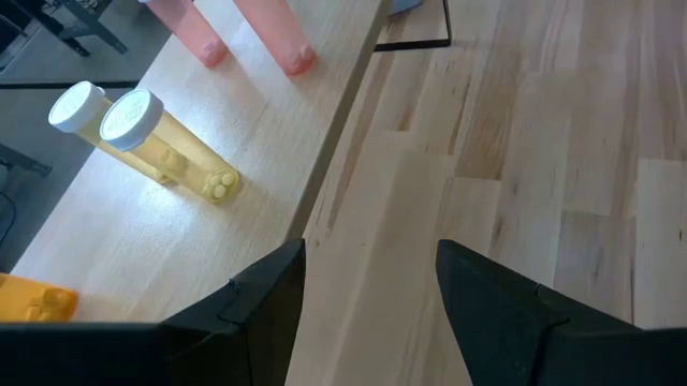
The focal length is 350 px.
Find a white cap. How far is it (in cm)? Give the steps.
Position in the image: (134, 113)
Opposite edges: (110, 144), (152, 94)
Size in pixels = √((152 - 110)² + (144 - 94)²) = 65 px
True size ≈ 2.5 cm
Depth = focal length × true size / size in pixels = 350 × 2.5 / 65 = 13.5 cm
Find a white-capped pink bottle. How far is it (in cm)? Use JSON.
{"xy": [191, 23], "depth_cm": 22.6}
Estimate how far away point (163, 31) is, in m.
2.627
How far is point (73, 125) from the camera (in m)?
0.161
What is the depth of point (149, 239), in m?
0.188
